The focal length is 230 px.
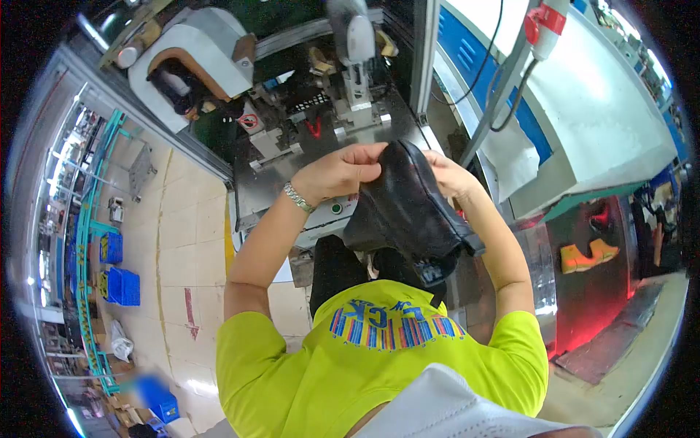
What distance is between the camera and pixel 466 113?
0.78 m

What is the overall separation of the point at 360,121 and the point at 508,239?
19.90 inches

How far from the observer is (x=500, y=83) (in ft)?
1.60

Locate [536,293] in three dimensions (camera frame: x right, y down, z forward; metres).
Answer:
(0.692, 0.268, 0.604)

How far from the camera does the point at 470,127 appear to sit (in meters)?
0.77

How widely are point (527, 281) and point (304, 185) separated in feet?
1.33

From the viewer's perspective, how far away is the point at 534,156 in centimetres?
45.1

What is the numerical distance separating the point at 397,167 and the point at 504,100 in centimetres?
53.0

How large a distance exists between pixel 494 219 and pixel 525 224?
0.51 metres

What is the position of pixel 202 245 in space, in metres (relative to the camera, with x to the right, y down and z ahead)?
(-1.348, 0.206, 1.676)

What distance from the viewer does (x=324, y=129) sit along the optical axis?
67.0 cm

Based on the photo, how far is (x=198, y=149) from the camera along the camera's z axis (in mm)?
536

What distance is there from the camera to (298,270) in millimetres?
1353

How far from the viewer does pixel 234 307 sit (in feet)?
0.97

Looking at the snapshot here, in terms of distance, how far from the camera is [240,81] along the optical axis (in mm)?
301

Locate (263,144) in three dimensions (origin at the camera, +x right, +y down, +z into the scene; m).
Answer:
(-0.264, -0.230, 0.601)

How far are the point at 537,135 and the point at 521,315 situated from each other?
0.50 metres
